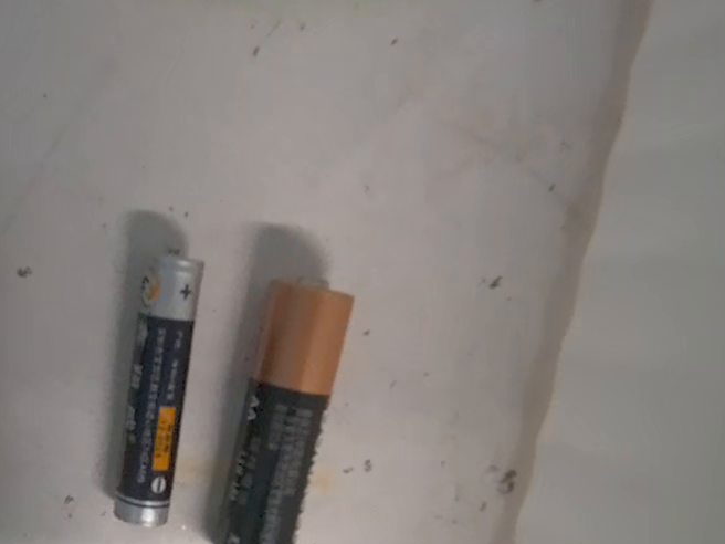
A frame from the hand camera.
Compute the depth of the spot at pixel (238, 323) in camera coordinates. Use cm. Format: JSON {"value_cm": 13.3}
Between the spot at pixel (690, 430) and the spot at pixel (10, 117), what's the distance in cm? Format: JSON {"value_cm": 10.9}
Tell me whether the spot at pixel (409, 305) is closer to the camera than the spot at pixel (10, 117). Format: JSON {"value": false}
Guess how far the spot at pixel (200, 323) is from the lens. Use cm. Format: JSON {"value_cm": 12.9}
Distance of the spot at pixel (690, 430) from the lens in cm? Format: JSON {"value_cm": 12.4}
